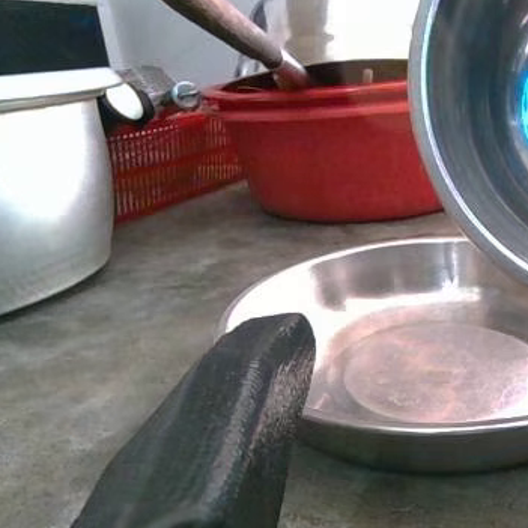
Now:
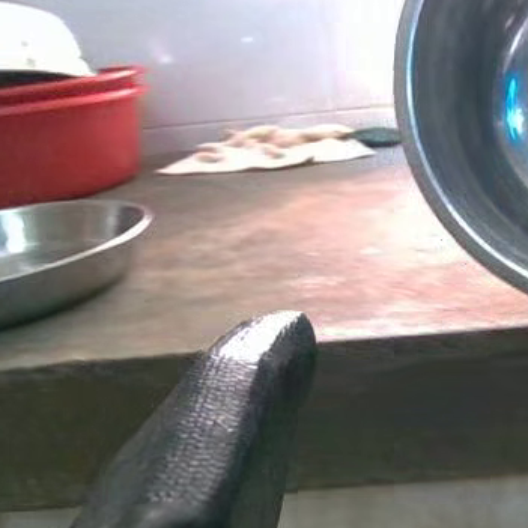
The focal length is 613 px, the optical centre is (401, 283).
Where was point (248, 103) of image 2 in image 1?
out of view
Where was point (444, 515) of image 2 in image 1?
out of view
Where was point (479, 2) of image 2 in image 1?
moved
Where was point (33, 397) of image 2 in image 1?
out of view
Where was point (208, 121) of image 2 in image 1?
out of view
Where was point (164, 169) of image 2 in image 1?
hidden
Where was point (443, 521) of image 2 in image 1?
out of view
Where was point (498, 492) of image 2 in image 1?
out of view
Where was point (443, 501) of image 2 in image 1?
out of view
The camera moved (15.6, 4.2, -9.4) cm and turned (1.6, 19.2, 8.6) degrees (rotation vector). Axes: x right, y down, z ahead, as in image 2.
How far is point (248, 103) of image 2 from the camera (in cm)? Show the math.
Match in image 1: out of view, so can't triangulate
Estimated depth ≈ 79.4 cm
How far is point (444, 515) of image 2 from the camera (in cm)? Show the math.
Match in image 1: out of view, so can't triangulate
Estimated depth ≈ 31.1 cm
